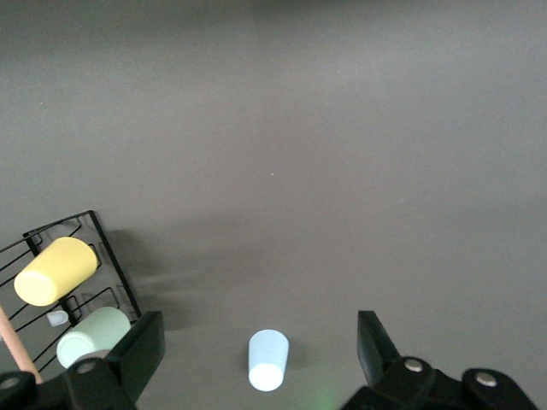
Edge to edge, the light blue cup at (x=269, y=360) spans 7.0 centimetres.
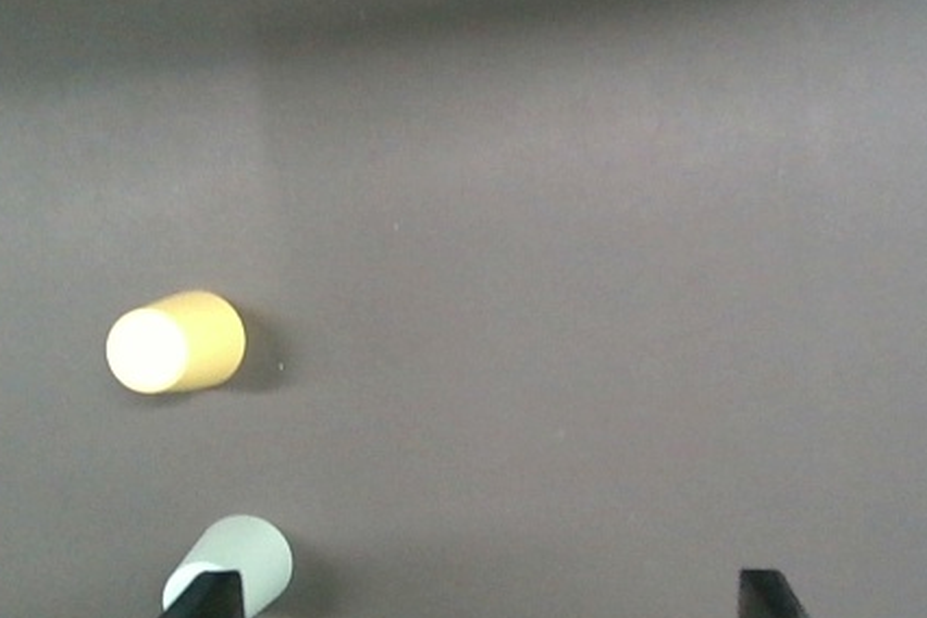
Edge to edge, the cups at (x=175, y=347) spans 7.0 centimetres.
